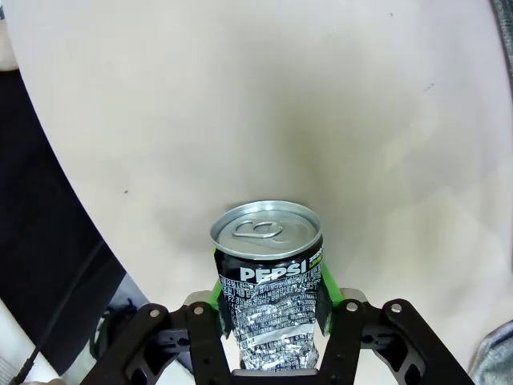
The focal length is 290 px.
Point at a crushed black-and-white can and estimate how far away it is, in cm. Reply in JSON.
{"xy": [268, 257], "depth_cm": 11.2}
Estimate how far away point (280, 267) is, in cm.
11.4
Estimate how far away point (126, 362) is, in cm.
7.7
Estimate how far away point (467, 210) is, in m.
0.135
